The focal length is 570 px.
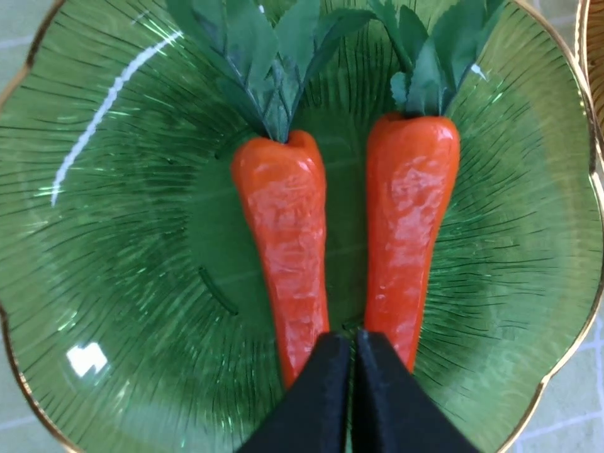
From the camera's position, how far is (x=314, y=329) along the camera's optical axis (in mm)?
243

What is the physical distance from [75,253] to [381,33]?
16.1cm

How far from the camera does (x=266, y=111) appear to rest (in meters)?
0.225

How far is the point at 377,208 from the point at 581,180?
0.286 feet

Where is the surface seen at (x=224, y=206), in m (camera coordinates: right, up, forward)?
(-0.035, 0.009, 0.260)

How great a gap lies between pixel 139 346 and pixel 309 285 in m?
0.084

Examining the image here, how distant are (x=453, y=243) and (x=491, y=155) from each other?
4.4 centimetres

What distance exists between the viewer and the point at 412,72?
0.221m

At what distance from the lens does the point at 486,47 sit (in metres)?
0.225

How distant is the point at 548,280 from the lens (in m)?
0.251

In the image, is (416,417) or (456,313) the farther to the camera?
(456,313)

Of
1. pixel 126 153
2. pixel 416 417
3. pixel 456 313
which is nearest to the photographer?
pixel 416 417

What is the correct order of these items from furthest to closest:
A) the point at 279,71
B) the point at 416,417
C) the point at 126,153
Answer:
the point at 126,153 → the point at 279,71 → the point at 416,417

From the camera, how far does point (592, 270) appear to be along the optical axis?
237 mm

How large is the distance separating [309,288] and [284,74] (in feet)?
0.287

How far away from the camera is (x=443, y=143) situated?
0.223 metres

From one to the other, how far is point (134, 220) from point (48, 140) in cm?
4.9

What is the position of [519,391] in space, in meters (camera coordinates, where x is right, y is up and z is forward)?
(0.097, -0.074, 0.248)

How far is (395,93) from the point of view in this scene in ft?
0.729

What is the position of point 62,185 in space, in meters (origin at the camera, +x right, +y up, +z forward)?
(-0.095, 0.016, 0.235)

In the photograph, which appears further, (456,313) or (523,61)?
(456,313)

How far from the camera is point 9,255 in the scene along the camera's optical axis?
226mm
